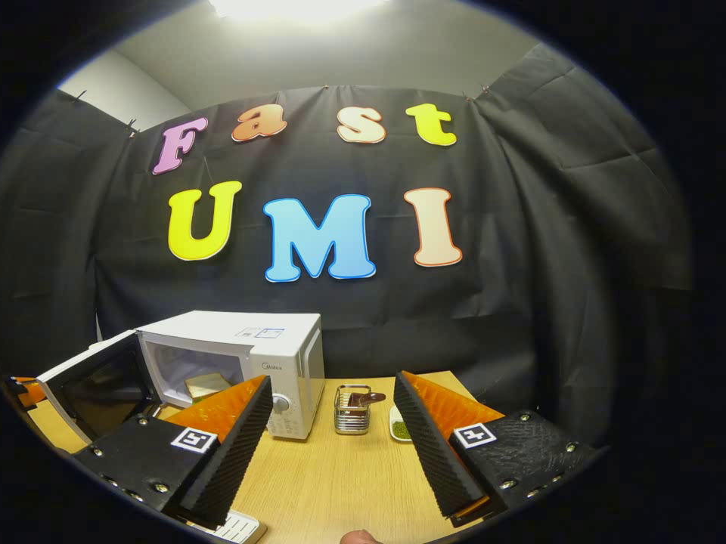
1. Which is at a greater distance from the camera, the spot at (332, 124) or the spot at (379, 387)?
The spot at (332, 124)
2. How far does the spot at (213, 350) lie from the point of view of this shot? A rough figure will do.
0.35 m
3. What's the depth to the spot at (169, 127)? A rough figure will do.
0.70 m
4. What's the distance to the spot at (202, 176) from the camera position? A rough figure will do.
0.71 m
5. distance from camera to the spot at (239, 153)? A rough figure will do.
0.73 m
